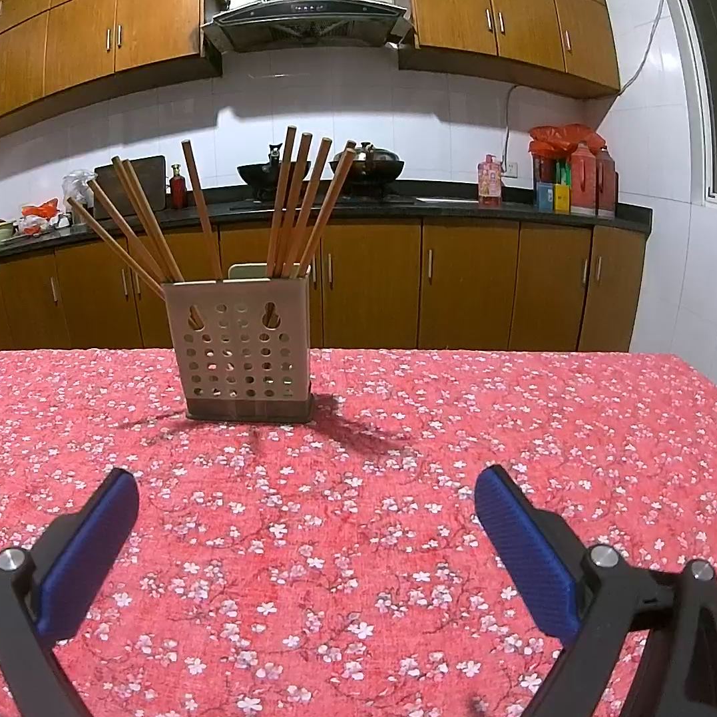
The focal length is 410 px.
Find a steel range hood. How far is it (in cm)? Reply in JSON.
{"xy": [307, 7], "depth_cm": 118.5}
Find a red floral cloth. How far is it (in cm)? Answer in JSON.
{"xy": [307, 611], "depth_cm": 20.7}
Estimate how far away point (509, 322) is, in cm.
156.4
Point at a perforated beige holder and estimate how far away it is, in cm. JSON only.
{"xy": [244, 365], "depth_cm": 38.1}
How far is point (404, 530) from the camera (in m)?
0.264
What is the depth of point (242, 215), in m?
1.420
